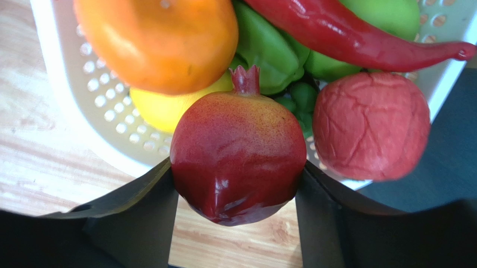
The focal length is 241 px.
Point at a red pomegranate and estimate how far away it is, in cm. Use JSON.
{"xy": [237, 134], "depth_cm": 10.3}
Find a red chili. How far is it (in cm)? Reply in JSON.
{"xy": [347, 33], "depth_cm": 11.4}
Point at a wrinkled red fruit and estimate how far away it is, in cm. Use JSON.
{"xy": [372, 125], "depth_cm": 12.2}
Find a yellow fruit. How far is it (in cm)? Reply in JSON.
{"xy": [159, 109], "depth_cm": 17.0}
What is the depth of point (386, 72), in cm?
12.8
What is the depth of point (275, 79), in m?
0.15
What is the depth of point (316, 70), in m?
0.16
